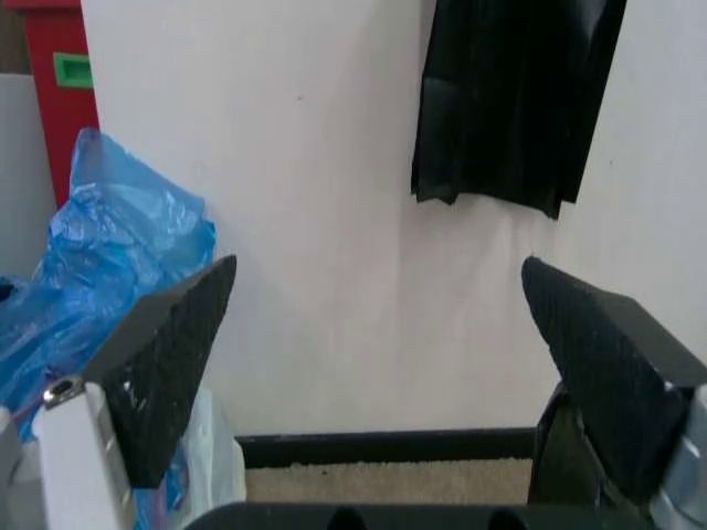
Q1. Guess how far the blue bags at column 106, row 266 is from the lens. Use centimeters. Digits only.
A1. 40

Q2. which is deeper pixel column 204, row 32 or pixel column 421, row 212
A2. pixel column 421, row 212

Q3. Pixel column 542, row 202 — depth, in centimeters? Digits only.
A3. 55

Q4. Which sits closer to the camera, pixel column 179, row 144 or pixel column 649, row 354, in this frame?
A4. pixel column 649, row 354

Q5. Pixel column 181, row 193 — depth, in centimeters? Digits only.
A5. 51

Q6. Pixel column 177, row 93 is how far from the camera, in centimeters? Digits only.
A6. 50

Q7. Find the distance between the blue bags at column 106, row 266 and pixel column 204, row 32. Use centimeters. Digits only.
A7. 26

